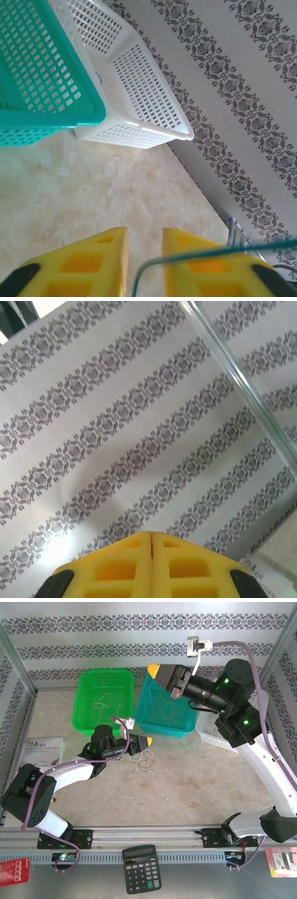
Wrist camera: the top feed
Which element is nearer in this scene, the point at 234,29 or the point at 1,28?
the point at 1,28

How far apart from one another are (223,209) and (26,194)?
1.912ft

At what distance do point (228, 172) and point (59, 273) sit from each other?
2.196 feet

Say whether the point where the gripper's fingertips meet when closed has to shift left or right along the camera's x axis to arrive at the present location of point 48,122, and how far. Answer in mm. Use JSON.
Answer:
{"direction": "left", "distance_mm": 86}

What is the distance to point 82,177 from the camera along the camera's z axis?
13.91 inches

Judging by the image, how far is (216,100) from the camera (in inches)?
25.48

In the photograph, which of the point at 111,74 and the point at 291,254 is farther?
the point at 291,254

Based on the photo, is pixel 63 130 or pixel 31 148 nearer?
pixel 31 148

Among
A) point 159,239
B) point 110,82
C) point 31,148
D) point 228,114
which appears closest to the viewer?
point 31,148

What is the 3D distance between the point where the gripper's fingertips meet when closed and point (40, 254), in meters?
0.205

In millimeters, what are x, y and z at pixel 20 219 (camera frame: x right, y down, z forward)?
(-135, 75, 252)

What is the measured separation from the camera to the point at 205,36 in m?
0.618

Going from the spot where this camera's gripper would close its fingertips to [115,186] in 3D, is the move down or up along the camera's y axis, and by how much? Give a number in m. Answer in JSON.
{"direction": "down", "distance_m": 0.027}

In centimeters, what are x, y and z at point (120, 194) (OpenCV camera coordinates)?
(-4.6, 7.4, 39.5)

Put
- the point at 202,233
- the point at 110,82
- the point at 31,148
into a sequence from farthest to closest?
the point at 110,82, the point at 202,233, the point at 31,148

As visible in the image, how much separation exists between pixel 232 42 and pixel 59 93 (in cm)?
47.3

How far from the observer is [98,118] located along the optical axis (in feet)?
0.893

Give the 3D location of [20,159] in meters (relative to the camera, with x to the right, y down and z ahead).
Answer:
(-0.156, 0.013, 0.291)

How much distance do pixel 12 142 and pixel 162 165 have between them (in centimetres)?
34.8

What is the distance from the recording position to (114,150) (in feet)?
1.473

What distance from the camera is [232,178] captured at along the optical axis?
682mm

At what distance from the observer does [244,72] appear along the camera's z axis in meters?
0.605

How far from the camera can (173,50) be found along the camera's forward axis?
65.7cm

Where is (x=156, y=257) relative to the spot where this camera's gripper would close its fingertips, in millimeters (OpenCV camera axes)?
(13, 134, 281)

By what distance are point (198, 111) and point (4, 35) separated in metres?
0.481

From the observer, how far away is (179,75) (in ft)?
2.189

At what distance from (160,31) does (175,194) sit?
435 millimetres
